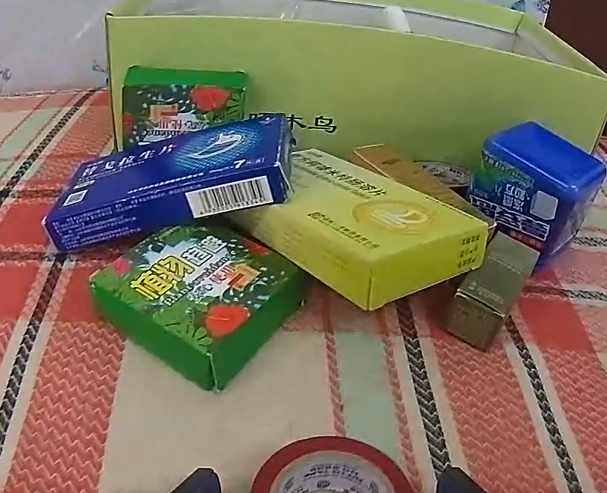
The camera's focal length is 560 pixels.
Give the pixel coordinates of an open light-green carton. If it isn't there, say "unknown".
(359, 62)
